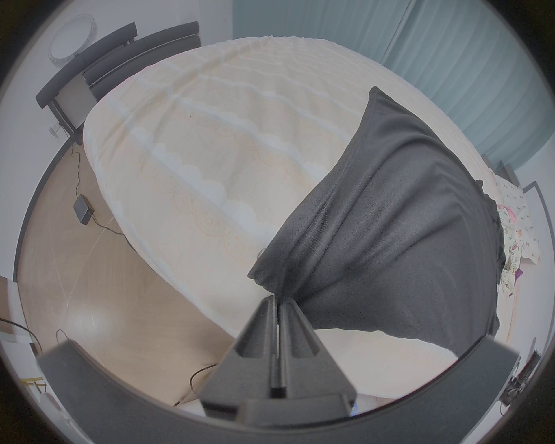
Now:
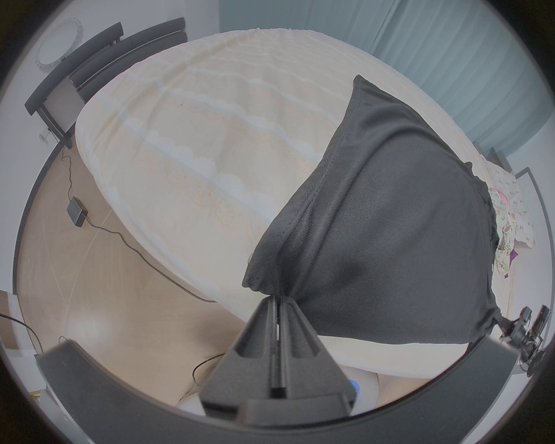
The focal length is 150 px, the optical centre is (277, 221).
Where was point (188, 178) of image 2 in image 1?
[195, 202]
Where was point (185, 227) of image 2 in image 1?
[192, 256]
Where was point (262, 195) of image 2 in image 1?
[273, 226]
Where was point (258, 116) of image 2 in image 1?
[271, 135]
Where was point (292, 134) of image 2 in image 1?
[307, 156]
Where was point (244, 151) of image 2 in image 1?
[256, 174]
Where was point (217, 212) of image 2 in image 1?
[226, 243]
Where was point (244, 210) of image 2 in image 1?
[254, 242]
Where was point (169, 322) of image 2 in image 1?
[169, 327]
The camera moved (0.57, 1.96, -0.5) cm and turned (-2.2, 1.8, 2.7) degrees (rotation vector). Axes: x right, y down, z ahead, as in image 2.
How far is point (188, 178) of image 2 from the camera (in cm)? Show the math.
Same point in image 1: (195, 202)
Lens distortion: too large to triangulate
Depth by eye ~ 10.9 cm
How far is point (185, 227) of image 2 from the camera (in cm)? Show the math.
Same point in image 1: (192, 256)
Lens distortion: too large to triangulate
Depth by eye ~ 10.1 cm
